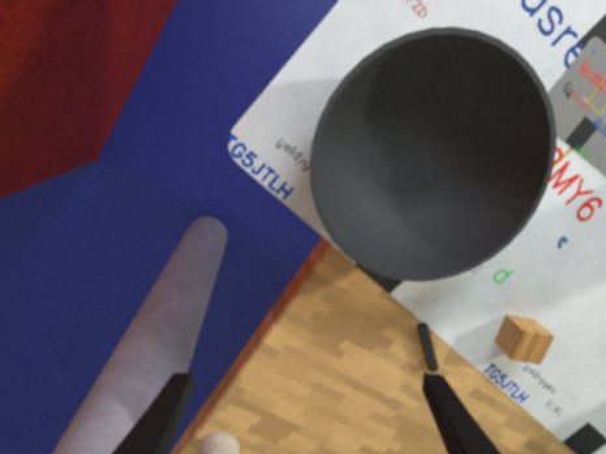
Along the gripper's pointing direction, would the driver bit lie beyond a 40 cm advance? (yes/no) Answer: No.
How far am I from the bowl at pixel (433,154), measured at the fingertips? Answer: 18.9 cm.
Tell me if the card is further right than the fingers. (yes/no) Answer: Yes.
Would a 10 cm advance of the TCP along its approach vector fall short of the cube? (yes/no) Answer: Yes.
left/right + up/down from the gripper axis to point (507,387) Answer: Right: 16.0 cm, down: 14.1 cm.
